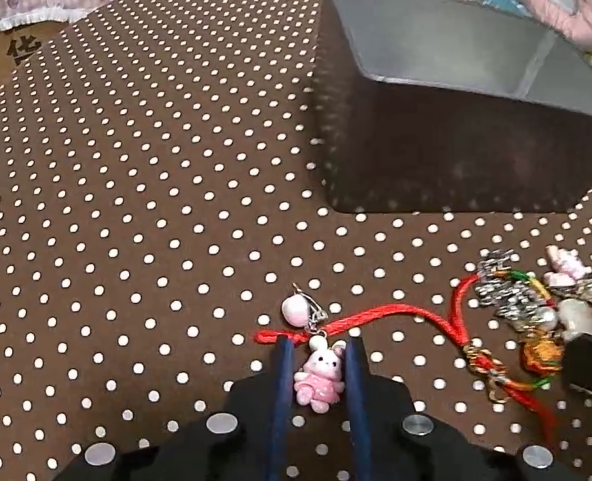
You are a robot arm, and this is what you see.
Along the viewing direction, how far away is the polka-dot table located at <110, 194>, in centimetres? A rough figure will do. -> 17 cm.
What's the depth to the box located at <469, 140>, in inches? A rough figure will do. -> About 5 in from the camera.
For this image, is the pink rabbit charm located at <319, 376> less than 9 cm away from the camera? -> no
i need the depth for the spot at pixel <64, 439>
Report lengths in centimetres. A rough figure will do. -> 11 cm, roughly.
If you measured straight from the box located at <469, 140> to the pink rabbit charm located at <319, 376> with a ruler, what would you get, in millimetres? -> They're about 102 mm apart.
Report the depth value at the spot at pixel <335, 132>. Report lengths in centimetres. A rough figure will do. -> Its depth is about 15 cm.
